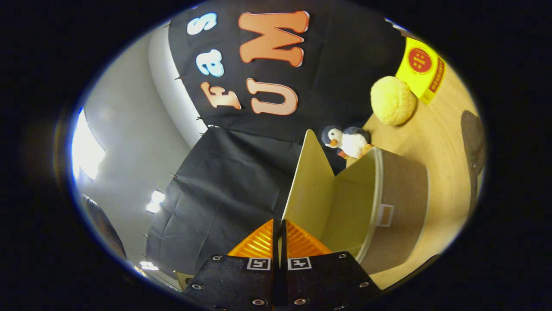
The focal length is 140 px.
- Measure how far the penguin toy at (x=347, y=141) and the spot at pixel (x=311, y=99) are from each other. Measure in m. Number only.
= 0.33
- For this image, is the penguin toy at (x=347, y=141) less than 1 m away from the camera? (Y/N)
= Y
- Depth estimate for the box at (x=387, y=207), please. Measure in m. Number only.
= 0.14
- Estimate the camera's range to the spot at pixel (x=224, y=191). Measure in m. Number only.
= 0.91
